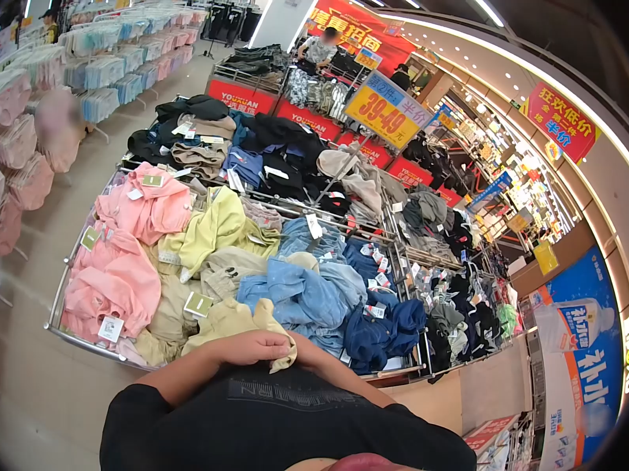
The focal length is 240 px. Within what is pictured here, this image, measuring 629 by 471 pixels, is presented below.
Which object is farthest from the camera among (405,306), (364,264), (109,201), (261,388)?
(364,264)

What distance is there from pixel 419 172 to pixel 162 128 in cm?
304.7

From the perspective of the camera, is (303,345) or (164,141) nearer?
(303,345)

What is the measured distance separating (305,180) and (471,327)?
140.7 centimetres

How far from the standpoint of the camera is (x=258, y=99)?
82.98 inches

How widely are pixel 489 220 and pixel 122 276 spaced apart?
31.690 feet

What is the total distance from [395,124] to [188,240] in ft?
2.877

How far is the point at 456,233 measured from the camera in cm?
194.1

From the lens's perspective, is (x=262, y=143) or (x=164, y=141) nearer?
(x=164, y=141)

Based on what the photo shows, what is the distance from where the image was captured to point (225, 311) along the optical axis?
1.886 ft

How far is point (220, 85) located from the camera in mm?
1961

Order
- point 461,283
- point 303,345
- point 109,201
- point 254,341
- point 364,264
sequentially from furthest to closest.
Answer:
point 461,283 → point 364,264 → point 109,201 → point 303,345 → point 254,341

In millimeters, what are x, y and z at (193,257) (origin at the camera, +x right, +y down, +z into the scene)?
(-378, 69, 693)

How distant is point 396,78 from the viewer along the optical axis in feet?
11.864

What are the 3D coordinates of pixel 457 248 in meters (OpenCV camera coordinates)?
(1.257, 0.111, 1.849)

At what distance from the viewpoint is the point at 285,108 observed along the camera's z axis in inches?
88.75

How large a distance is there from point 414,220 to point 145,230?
5.522ft

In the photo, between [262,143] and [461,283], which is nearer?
[262,143]

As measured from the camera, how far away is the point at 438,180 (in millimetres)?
3133

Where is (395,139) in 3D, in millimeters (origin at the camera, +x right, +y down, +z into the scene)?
(337, -389, 897)

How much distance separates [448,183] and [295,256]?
122.88 inches

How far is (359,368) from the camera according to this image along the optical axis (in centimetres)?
85.0

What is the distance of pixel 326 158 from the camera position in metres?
1.381
